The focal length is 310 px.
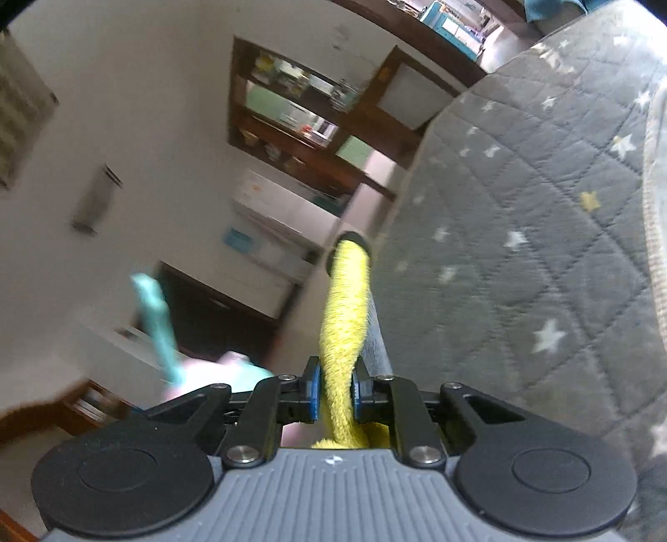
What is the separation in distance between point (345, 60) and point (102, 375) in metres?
4.759

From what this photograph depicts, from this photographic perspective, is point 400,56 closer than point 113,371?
Yes

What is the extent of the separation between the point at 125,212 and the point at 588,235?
15.107 ft

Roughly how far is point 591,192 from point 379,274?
367 millimetres

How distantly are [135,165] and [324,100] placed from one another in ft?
7.951

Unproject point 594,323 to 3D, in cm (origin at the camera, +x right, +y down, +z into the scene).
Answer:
(16.9, 1.9, 14.9)

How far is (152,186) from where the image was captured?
3.797 metres

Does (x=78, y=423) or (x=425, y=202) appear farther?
(x=78, y=423)

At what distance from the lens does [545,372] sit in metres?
0.172

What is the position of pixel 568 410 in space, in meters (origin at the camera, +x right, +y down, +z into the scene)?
(0.144, 0.071, 0.141)

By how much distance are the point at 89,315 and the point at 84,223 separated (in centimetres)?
162.7

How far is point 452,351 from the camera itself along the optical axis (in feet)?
0.897

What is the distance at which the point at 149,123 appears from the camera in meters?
2.781

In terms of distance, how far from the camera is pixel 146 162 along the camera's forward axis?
10.720ft

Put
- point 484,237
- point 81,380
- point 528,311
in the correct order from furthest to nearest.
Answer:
1. point 81,380
2. point 484,237
3. point 528,311

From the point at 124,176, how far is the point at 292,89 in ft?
7.389

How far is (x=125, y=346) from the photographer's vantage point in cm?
362.3

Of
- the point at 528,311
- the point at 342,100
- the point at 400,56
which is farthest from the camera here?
the point at 342,100

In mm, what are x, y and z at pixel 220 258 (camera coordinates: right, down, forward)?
(-1707, -542, 4551)

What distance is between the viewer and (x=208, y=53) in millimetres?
2468

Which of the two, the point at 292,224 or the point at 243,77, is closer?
the point at 243,77

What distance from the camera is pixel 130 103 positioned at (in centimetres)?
220.4

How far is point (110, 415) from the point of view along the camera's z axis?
302.5cm
